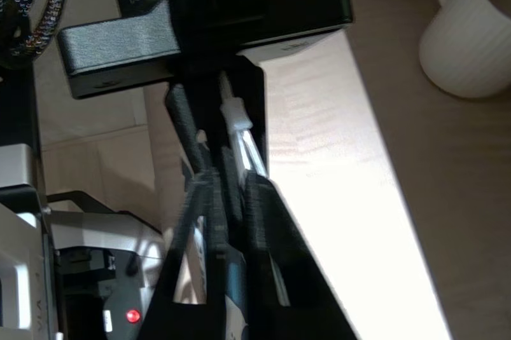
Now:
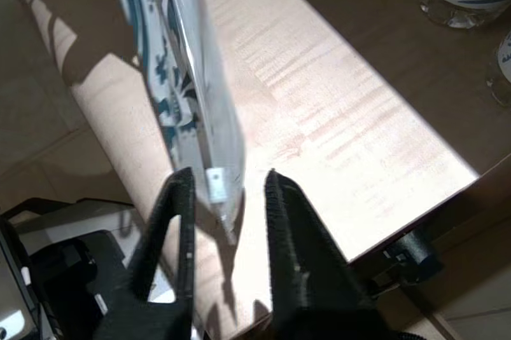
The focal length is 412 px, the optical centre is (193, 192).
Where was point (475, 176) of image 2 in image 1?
out of view
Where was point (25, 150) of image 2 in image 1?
[88, 127]
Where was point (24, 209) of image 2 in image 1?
[70, 198]
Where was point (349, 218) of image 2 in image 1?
out of view
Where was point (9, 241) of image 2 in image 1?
[54, 296]
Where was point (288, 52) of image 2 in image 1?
[376, 278]
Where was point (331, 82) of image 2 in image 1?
[404, 330]
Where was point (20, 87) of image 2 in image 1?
hidden
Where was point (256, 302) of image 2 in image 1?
out of view
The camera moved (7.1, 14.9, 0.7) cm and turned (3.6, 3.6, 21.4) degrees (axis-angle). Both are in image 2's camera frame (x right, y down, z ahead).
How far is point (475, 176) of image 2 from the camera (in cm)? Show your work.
Same point in image 1: out of view, so can't triangulate
Depth ~ 27.7 cm
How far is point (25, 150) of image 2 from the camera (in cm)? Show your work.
Same point in image 1: (88, 127)
Lens distortion: small
Corrected for the turn = (88, 127) rotated by (-3.6, -3.6, -21.4) degrees = (49, 200)
Parallax in y = 200 - 150 = 50 px
Pixels from centre = 200 - 192 = 8 px
Depth = (focal length * move down - pixels from centre * move ahead) / parallax = (412 * 14.9 - 8 * 0.7) / 50 = (6138.8 - 5.6) / 50 = 6133.2 / 50 = 122.7 cm
